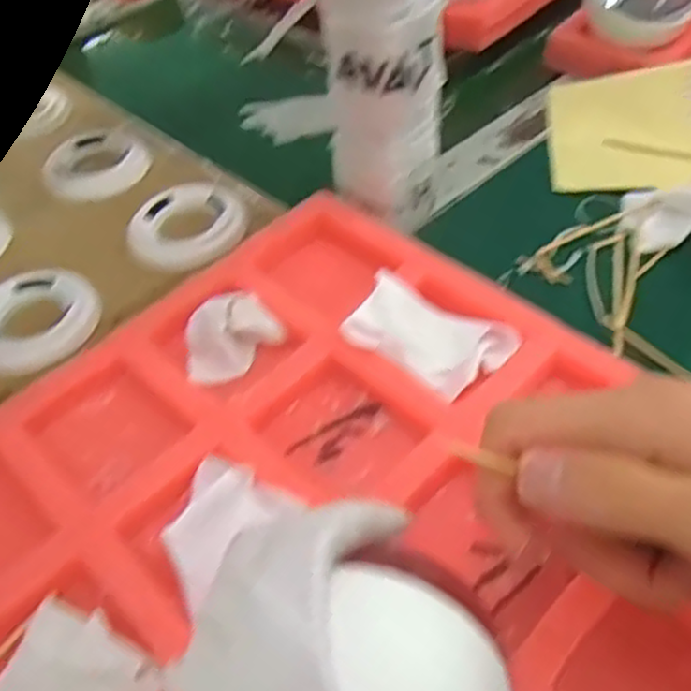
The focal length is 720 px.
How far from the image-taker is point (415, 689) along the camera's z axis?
189 mm

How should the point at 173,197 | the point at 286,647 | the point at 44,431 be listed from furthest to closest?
the point at 173,197 → the point at 44,431 → the point at 286,647

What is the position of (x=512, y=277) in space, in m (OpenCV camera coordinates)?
(0.095, -0.039, 0.409)

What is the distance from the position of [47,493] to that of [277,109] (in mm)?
244

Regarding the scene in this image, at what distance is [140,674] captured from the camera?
0.253 meters

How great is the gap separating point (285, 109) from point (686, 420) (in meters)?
0.298

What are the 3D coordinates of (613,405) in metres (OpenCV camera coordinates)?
(0.075, 0.017, 0.201)

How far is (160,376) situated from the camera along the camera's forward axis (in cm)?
34.0

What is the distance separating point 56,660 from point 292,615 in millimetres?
121

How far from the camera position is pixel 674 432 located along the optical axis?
191 millimetres

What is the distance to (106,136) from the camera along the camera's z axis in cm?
51.1

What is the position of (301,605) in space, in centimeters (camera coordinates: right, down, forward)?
(-1.1, 6.8, 18.9)

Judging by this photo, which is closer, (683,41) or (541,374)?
(541,374)

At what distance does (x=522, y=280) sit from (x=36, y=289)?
0.275m

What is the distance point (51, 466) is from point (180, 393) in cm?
6.3

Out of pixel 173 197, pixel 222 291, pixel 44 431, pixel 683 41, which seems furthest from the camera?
pixel 683 41

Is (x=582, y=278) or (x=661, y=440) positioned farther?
(x=582, y=278)

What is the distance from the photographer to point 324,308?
36.4 centimetres

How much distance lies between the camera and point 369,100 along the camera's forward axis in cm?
36.6

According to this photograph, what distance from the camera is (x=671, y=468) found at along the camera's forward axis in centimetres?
18.9

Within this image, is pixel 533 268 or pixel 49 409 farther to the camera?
pixel 533 268

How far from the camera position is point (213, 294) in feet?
1.220
